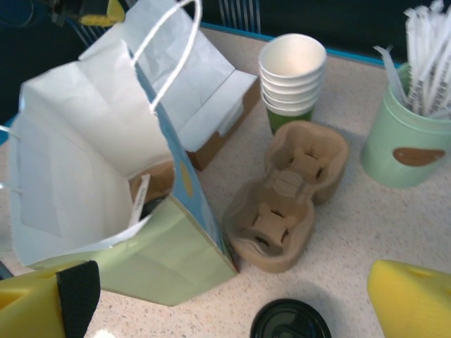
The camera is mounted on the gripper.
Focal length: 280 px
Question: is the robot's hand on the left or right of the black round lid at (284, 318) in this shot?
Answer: left

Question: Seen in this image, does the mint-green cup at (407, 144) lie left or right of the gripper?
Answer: right

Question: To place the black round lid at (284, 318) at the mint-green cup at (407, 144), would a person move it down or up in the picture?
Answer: up

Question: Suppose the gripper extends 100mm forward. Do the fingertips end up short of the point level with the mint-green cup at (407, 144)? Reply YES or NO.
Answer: YES

